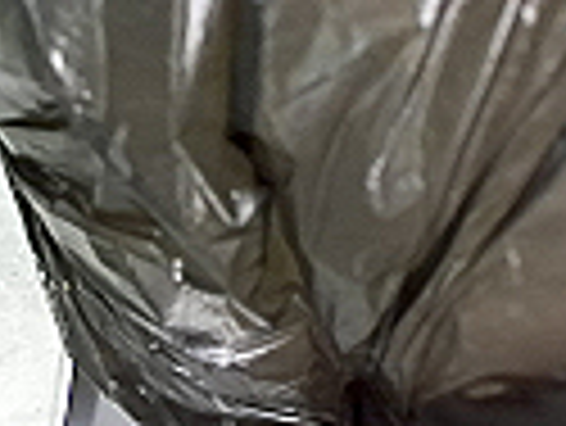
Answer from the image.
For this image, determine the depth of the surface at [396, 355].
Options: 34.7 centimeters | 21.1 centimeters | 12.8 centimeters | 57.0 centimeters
12.8 centimeters
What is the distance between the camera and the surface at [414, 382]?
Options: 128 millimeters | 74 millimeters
128 millimeters
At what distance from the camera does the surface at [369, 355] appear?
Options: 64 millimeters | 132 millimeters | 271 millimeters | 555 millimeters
132 millimeters
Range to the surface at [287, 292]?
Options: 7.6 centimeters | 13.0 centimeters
13.0 centimeters
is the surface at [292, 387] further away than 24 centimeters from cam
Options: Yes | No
No
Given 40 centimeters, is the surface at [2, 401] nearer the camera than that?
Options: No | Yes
No
